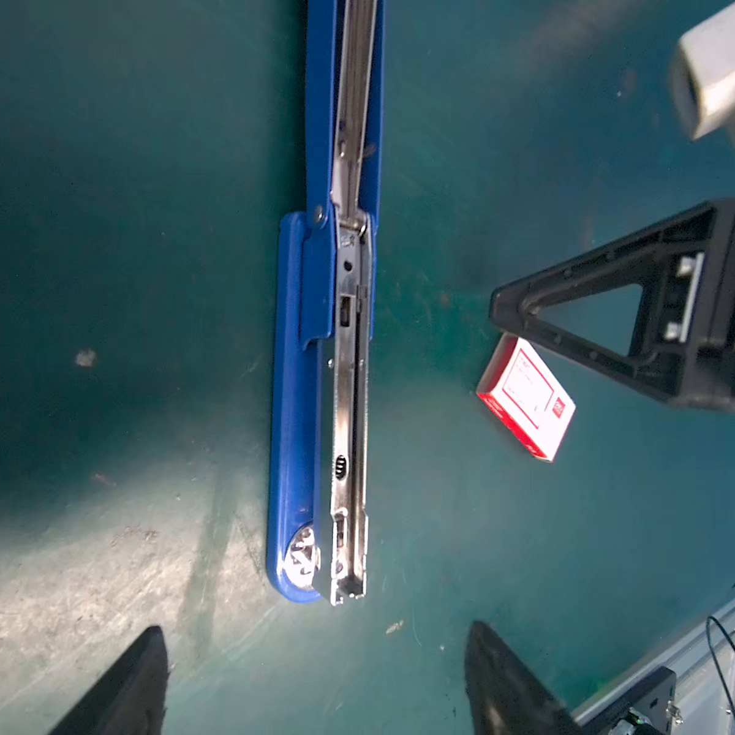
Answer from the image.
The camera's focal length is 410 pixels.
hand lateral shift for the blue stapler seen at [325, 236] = Right: 0.006 m.
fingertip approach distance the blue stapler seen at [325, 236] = 0.094 m.
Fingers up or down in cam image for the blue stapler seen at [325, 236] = Up.
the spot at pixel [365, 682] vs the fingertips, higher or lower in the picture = Lower.
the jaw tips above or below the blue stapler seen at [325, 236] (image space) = Below.
